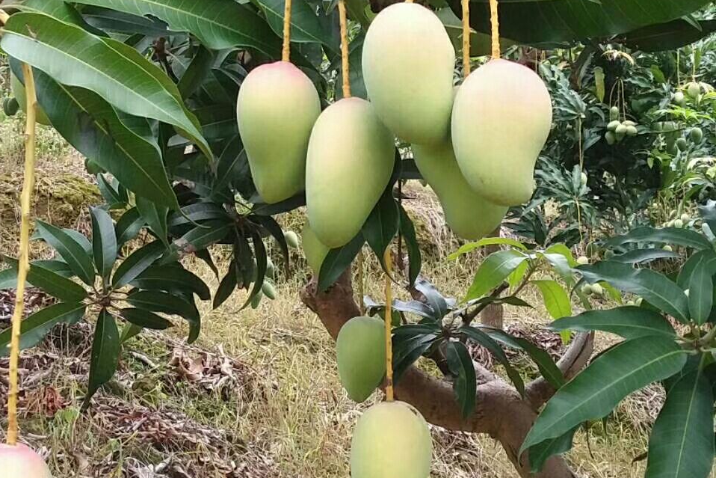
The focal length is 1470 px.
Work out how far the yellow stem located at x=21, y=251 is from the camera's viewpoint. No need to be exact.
approx. 970 mm
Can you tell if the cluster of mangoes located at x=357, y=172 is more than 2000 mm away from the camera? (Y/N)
N
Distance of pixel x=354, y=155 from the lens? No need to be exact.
approx. 993 mm
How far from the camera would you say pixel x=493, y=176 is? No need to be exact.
approx. 932 mm
